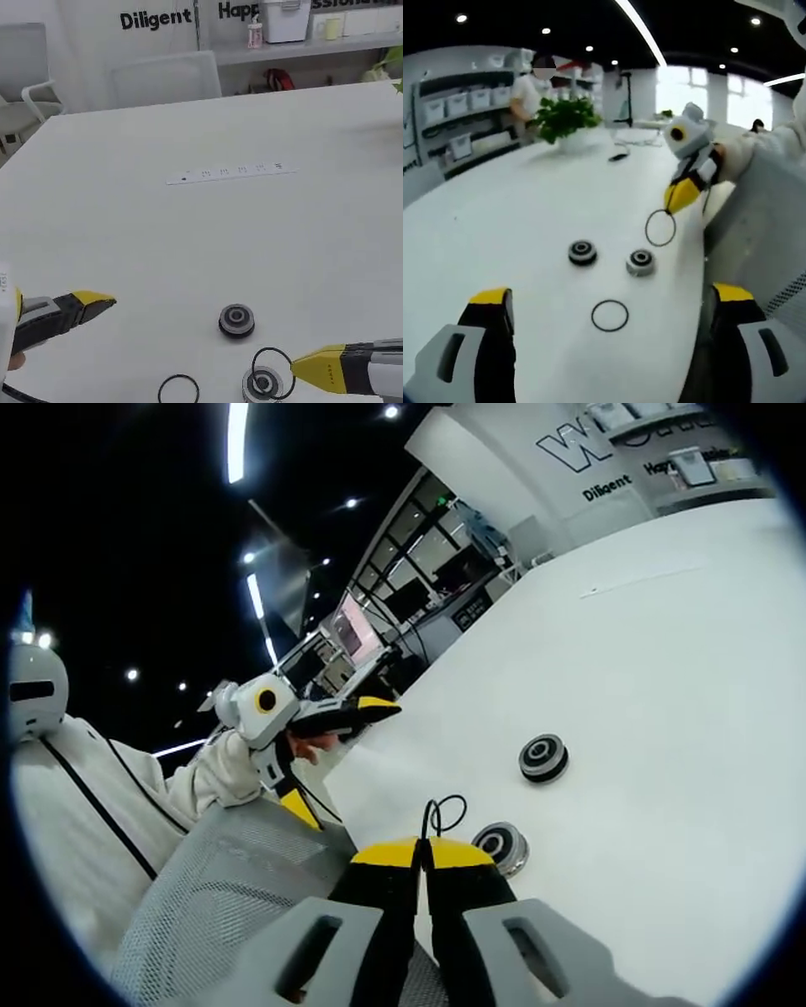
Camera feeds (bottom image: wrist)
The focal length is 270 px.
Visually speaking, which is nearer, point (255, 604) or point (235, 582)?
point (235, 582)

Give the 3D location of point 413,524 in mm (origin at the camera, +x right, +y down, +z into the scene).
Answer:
(-51, -2913, 3396)

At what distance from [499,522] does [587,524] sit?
1608 millimetres

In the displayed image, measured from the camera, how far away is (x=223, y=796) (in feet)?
0.88

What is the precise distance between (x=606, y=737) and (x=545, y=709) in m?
0.09

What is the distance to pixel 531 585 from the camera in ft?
2.47

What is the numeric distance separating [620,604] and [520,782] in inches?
12.80

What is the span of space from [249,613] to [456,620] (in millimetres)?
3137

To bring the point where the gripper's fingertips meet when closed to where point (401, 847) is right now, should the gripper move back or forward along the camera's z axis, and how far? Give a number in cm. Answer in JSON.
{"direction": "back", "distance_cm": 3.8}

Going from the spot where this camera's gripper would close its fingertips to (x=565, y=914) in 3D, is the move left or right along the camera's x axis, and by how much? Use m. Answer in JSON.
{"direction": "right", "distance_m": 0.083}

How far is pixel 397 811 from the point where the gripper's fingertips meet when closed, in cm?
20.3

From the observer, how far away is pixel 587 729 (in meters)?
0.20

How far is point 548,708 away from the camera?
0.27 meters

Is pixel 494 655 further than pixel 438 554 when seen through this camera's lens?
No

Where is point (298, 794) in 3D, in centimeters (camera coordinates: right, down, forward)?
(-10.8, 7.5, 21.5)

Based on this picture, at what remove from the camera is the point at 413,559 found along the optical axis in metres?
3.97

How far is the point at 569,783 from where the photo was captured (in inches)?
7.01

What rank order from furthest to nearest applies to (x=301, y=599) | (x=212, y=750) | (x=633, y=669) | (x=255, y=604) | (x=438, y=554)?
(x=438, y=554)
(x=255, y=604)
(x=301, y=599)
(x=212, y=750)
(x=633, y=669)

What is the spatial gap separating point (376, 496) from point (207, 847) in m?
4.17

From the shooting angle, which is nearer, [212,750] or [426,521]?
[212,750]

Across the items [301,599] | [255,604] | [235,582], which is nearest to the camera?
[301,599]

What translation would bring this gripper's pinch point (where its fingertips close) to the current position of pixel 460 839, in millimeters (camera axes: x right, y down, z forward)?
(34, 50, 89)

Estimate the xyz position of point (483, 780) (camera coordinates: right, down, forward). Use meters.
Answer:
(0.067, 0.069, 0.258)

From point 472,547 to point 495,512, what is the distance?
787 millimetres

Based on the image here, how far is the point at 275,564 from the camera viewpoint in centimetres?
68.4

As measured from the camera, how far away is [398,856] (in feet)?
0.27

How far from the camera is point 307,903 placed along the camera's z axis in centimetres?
5.1
